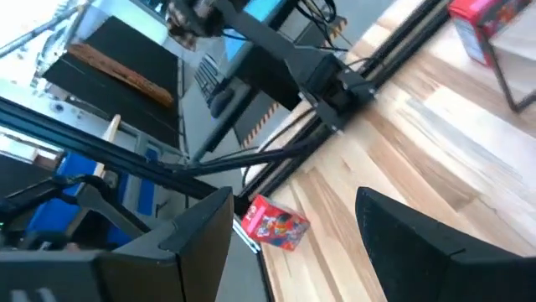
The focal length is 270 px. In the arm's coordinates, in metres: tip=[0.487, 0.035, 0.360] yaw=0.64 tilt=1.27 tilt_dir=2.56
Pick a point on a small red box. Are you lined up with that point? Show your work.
Small red box: pixel (274, 226)
Where the gripper would land if lowered vertically: below the picture
Gap right in the picture ≈ -0.287 m
Gap up in the picture ≈ 0.190 m
Picture right, in the arm's axes = (cos(yaw), sin(yaw)) = (cos(0.64), sin(0.64)) = (0.802, 0.597)
Picture up, in the arm's axes = (-sin(yaw), cos(yaw)) = (-0.597, 0.802)
Move = gap right × picture right + gap up × picture up = -0.287 × (0.802, 0.597) + 0.190 × (-0.597, 0.802) = (-0.344, -0.019) m
Goal = tip + move = (0.487, 0.035) + (-0.344, -0.019) = (0.143, 0.016) m
Length of the move = √((-0.344)² + (-0.019)²) = 0.345 m
Lined up (within 0.02 m)? 0.345 ≥ 0.02, so no
